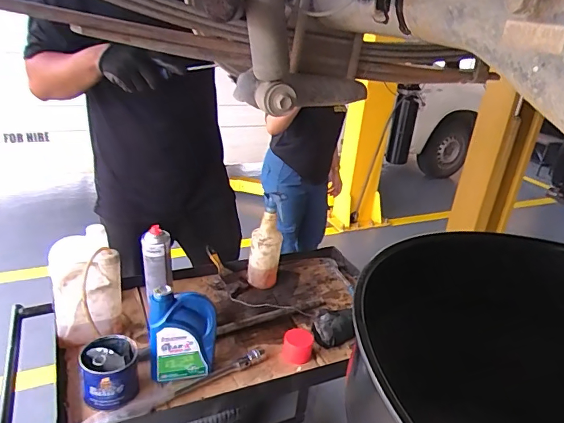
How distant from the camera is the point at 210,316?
0.865m

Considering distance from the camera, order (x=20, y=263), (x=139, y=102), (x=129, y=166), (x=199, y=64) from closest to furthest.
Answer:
(x=199, y=64), (x=139, y=102), (x=129, y=166), (x=20, y=263)

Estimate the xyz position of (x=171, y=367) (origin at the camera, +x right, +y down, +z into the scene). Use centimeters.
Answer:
(-21.6, 30.5, 85.7)

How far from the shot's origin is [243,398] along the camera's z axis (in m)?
0.841

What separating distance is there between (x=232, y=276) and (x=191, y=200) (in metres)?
0.233

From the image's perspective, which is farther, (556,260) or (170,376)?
(170,376)

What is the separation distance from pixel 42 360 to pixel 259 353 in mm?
1370

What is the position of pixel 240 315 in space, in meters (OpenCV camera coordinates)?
(-0.101, 0.253, 1.065)

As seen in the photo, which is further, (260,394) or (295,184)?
(295,184)

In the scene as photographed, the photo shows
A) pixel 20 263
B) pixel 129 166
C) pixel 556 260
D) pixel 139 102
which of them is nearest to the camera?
pixel 556 260

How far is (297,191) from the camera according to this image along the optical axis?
195.4cm

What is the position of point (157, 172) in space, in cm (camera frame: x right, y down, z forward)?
(-31.9, -10.0, 112.7)

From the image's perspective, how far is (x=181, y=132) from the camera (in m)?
1.071

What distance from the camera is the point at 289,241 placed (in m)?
2.115

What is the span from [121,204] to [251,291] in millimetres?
409

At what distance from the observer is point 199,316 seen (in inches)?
33.27

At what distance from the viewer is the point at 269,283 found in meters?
1.184

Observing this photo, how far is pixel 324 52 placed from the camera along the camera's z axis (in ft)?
1.995

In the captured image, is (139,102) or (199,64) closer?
(199,64)

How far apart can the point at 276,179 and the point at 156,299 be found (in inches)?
48.04

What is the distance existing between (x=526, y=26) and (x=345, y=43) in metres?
0.321

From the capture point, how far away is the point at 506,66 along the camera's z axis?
0.327 metres

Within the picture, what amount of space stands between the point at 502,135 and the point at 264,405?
1689 millimetres
